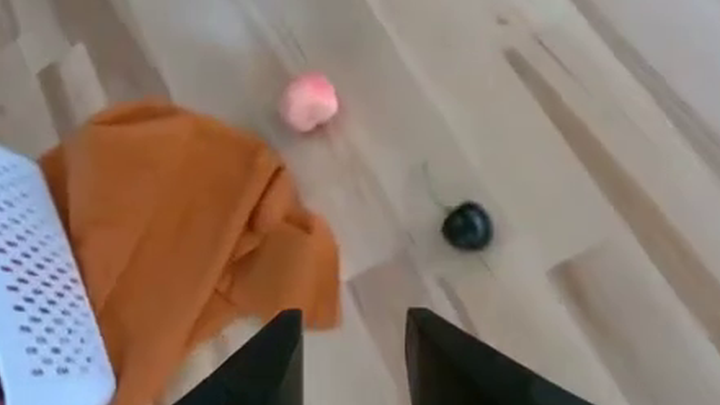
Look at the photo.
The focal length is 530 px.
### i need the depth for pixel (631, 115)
~11.0 inches.

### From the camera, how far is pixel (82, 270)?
~12.1 inches.

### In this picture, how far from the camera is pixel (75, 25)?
~14.9 inches.

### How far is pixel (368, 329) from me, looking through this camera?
~10.9 inches.

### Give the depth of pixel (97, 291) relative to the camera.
~11.8 inches.

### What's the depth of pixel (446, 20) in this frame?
~12.4 inches.

